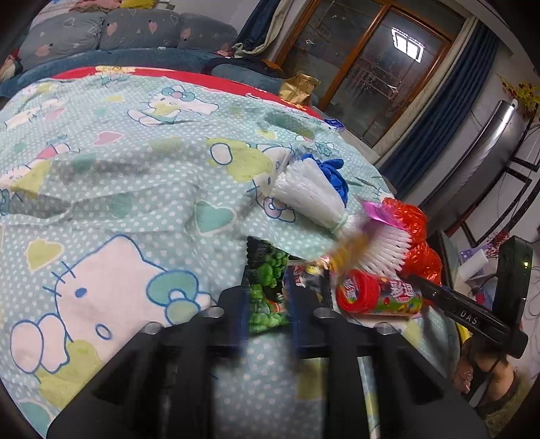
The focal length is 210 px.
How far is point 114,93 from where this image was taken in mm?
190

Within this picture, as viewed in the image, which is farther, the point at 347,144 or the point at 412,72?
the point at 412,72

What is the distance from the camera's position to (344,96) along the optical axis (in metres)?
1.997

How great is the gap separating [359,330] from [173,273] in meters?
0.095

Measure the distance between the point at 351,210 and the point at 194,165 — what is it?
0.186 m

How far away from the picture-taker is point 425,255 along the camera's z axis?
0.584 feet

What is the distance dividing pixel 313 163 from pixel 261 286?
4.36 inches

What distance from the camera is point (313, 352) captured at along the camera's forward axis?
0.213 ft

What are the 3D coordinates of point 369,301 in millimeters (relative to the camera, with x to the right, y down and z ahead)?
(70, 55, 125)

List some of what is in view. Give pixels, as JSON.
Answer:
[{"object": "white foam net", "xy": [314, 199]}]

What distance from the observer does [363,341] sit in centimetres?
6.5

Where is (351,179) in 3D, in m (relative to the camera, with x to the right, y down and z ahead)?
(0.116, -0.060, 0.271)

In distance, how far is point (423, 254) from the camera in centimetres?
17.7

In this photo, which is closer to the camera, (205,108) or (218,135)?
(218,135)

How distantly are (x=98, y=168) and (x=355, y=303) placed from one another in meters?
0.202

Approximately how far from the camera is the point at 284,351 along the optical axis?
0.331 feet

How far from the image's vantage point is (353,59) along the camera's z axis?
1636 millimetres

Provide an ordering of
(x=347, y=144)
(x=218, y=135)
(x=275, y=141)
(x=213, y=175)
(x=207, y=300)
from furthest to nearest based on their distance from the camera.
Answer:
(x=347, y=144) → (x=275, y=141) → (x=218, y=135) → (x=213, y=175) → (x=207, y=300)
